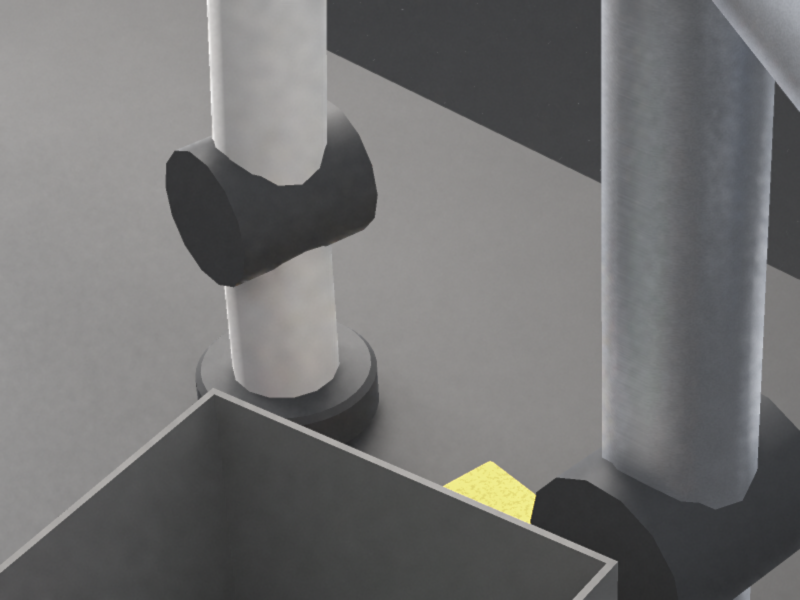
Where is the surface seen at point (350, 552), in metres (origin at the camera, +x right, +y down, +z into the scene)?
(-0.027, 0.138, 1.397)

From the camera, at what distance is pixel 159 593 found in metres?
1.417

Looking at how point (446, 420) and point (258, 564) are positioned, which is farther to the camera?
point (446, 420)

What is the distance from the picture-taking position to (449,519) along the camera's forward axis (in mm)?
1331

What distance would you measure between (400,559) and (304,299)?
0.315 m

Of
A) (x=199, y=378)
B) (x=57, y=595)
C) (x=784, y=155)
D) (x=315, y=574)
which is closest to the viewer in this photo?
(x=57, y=595)

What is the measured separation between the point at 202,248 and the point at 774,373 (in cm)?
40.7

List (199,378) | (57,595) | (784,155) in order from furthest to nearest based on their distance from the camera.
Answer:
1. (784,155)
2. (199,378)
3. (57,595)

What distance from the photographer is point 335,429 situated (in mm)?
1686

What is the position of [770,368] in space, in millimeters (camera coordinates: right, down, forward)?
(254, 47, 1751)

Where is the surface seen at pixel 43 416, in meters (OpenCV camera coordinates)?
(-0.243, 0.079, 1.741)

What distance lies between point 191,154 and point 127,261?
12.15 inches

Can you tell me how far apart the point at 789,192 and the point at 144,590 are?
1965mm

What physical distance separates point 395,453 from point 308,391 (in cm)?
7.1

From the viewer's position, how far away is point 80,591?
4.435 ft

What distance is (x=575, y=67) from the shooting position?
3506mm

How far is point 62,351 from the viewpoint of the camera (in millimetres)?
1800

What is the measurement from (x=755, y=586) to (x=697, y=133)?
0.456 metres

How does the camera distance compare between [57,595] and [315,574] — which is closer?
[57,595]

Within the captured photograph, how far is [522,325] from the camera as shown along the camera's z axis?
180.2cm

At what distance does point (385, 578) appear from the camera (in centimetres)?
139.1

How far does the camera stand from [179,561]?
1.423 m
